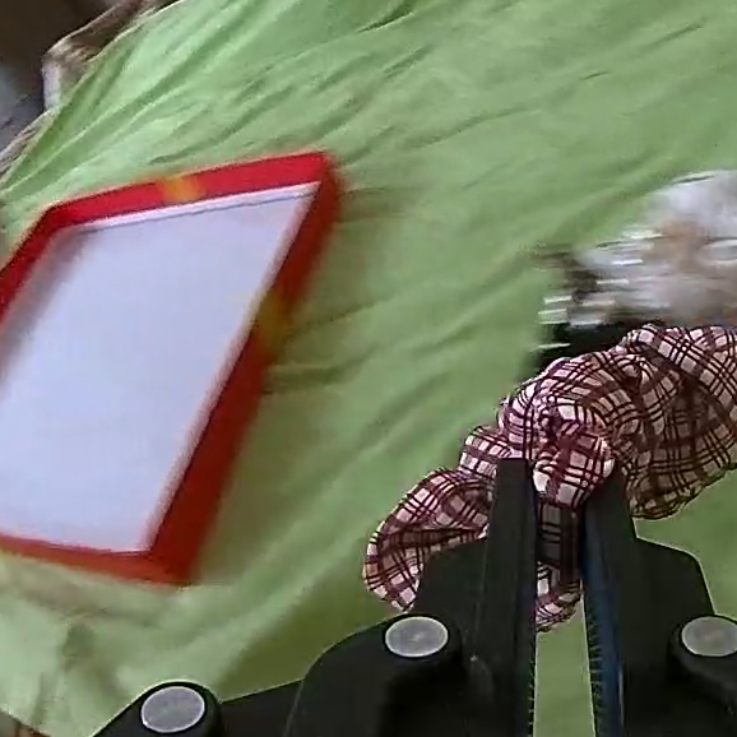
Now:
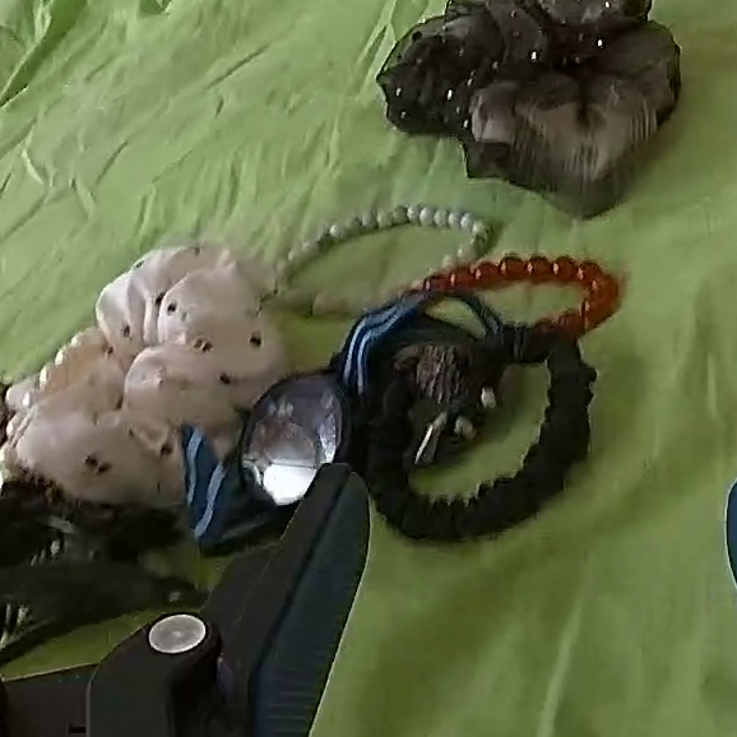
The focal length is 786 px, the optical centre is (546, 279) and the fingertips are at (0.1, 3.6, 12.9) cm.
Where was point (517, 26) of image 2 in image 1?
out of view
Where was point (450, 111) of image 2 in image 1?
out of view
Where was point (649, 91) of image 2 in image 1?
out of view
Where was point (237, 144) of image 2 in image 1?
[711, 102]
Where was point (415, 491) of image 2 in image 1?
out of view
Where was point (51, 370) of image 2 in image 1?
[648, 242]
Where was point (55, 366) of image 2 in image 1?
[649, 240]
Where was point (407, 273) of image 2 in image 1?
out of view
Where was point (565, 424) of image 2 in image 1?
out of view
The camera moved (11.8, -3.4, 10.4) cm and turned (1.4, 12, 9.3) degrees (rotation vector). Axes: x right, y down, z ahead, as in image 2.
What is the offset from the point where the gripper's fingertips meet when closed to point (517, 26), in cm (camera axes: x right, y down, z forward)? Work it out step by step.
Same point in image 1: out of view, so can't triangulate
Estimated depth ≈ 23.4 cm
Right of the camera ≈ -0.9 cm
Down from the camera ≈ -7.8 cm
From the fingertips = (right, down, depth) - fingertips = (-0.9, -7.8, 23.4) - (0.1, 3.6, 12.9) = (-1.0, -11.4, 10.5) cm
If I closed now, would that point be between the fingertips? no
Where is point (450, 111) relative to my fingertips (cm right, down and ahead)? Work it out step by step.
Same point in image 1: out of view, so can't triangulate
Estimated depth ≈ 24.2 cm
Right of the camera = (x - centre x) · depth / focal length = (450 - 546) · 24.2 / 786 = -3.0 cm
Down from the camera = (y - centre y) · depth / focal length = (111 - 279) · 24.2 / 786 = -5.2 cm
From the fingertips = (right, down, depth) - fingertips = (-3.0, -5.2, 24.2) - (0.1, 3.6, 12.9) = (-3.1, -8.8, 11.3) cm
If I closed now, would that point be between the fingertips? no
